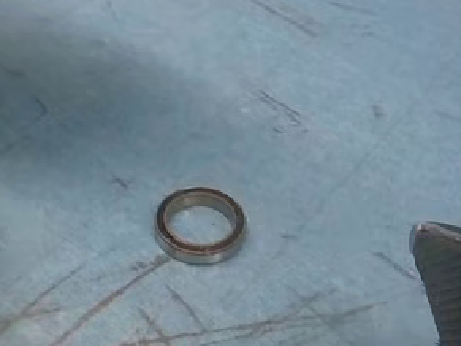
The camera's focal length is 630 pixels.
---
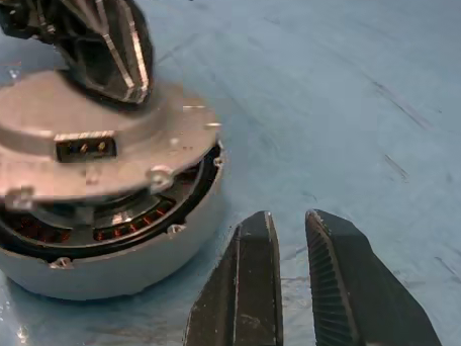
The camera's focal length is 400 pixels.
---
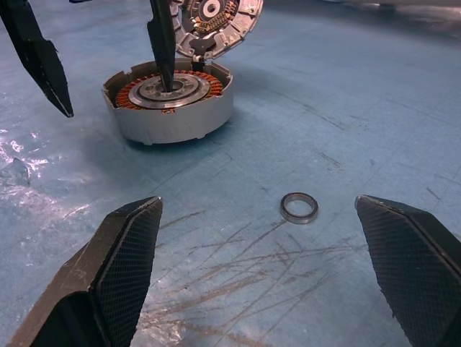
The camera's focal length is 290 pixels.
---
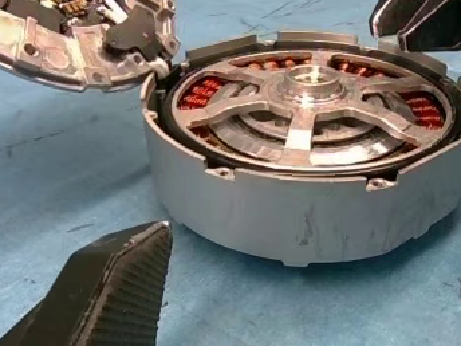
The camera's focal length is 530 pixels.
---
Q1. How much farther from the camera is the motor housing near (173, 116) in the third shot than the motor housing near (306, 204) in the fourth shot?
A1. 2.8 inches

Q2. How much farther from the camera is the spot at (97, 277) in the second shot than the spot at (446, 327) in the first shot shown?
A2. 1.0 inches

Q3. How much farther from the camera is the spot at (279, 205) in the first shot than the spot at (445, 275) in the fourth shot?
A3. 1.1 inches

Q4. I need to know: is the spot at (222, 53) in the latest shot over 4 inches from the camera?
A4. yes

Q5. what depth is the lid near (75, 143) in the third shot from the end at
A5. roughly 4.3 inches

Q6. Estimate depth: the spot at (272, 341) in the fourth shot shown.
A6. roughly 4.5 inches

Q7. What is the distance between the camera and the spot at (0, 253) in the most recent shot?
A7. roughly 5.5 inches

